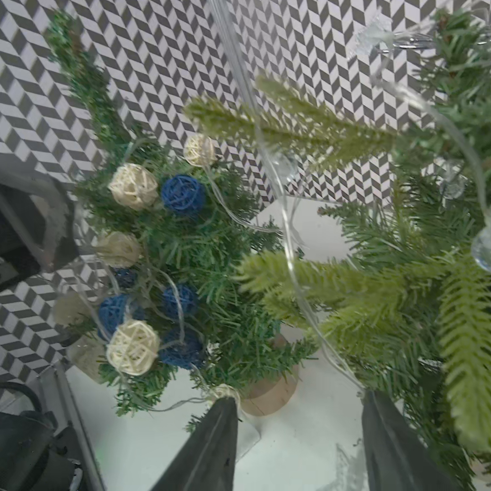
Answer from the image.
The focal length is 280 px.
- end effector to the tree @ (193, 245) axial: 0.140 metres
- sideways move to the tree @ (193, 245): 0.068 metres left
